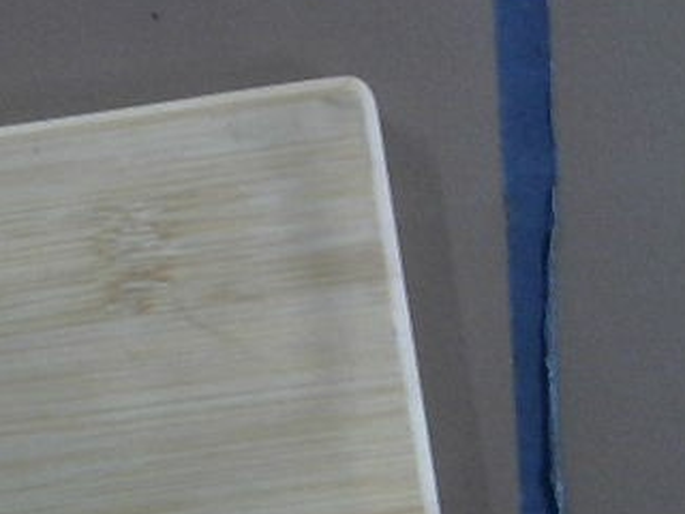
> depth from camera for pixel <377, 440>
No need to be exact.
approx. 16 centimeters
> I need the actual distance from pixel <172, 512> to pixel <43, 313>, not the on-screen one. No need to be exact.
approx. 4 centimeters
> I want to know how far pixel <673, 255> is from pixel <377, 392>. No need to be exact.
approx. 6 centimeters
